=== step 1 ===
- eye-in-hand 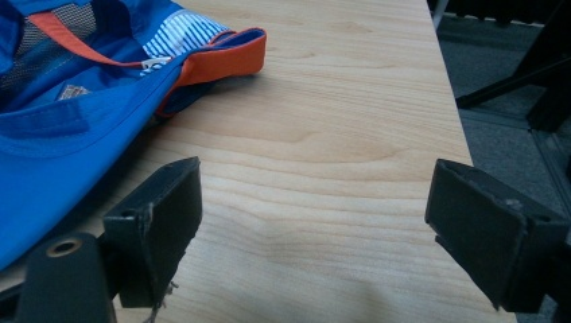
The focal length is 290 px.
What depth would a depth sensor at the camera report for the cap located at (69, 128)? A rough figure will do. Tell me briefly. 158 mm.
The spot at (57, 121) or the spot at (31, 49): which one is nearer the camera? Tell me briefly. Going with the spot at (57, 121).
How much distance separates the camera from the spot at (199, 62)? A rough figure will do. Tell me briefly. Close to 173 mm.
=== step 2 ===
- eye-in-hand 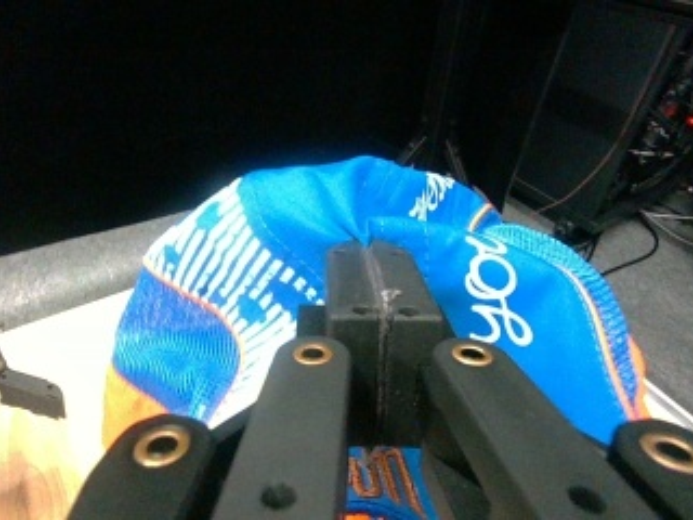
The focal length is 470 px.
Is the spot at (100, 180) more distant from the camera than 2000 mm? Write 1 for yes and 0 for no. 0
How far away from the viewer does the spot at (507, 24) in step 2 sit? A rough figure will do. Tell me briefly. Estimated at 1285 mm.
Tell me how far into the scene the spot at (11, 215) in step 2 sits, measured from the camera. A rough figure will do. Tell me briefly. Somewhere near 1072 mm.
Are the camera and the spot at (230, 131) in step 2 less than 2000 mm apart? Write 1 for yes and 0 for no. 1
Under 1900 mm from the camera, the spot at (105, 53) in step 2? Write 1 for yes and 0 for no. 1
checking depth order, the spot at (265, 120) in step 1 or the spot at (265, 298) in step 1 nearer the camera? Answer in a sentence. It looks like the spot at (265, 298) in step 1 is nearer.
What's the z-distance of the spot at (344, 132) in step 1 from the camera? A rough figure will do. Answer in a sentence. The depth is 177 mm.
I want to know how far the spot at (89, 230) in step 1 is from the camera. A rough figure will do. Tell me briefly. Around 128 mm.
